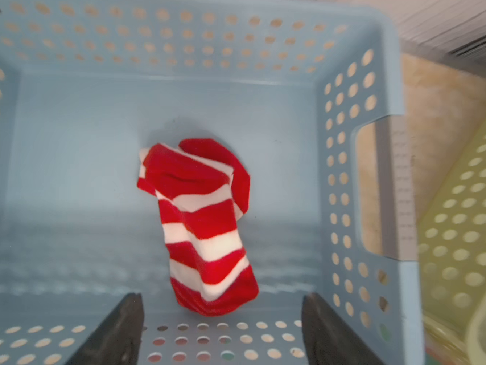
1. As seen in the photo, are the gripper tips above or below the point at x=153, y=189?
below
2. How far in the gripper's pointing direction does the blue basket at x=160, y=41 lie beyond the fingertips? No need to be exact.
14 centimeters
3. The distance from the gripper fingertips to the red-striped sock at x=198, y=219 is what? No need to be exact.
6 centimeters
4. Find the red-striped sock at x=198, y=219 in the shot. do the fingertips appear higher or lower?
lower
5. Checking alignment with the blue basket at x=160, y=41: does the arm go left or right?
left
